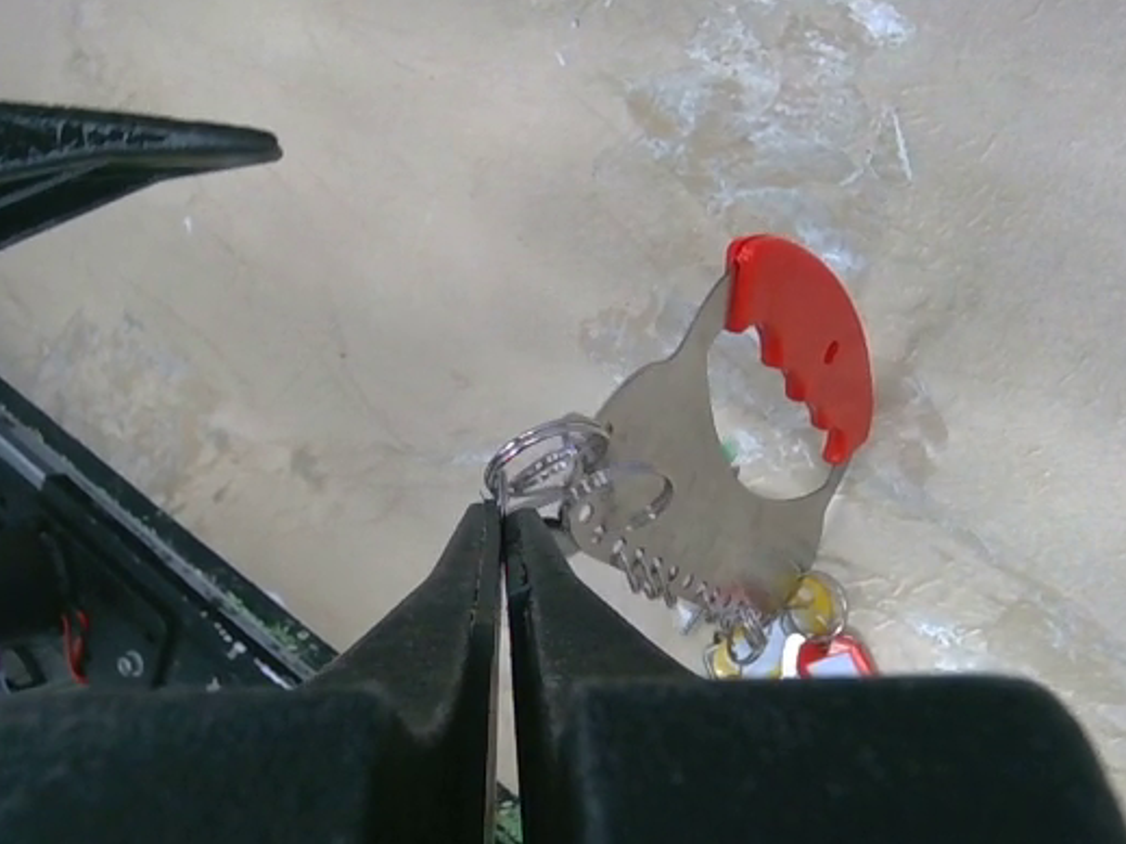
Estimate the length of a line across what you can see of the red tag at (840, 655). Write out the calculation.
Actual span ≈ 2.2 cm
Opposite edges: (796, 657), (868, 654)
Span in the image = √((868 − 796)² + (657 − 654)²) = 72 px
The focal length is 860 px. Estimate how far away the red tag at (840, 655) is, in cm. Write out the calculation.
Depth = focal length × actual span ÷ span in the image = 860 × 2.2 ÷ 72 = 26.3 cm
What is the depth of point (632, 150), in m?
0.298
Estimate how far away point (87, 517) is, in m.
0.466
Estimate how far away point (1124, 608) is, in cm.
23.7
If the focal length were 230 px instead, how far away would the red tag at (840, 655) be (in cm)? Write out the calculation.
Depth = focal length × actual span ÷ span in the image = 230 × 2.2 ÷ 72 = 7.0 cm
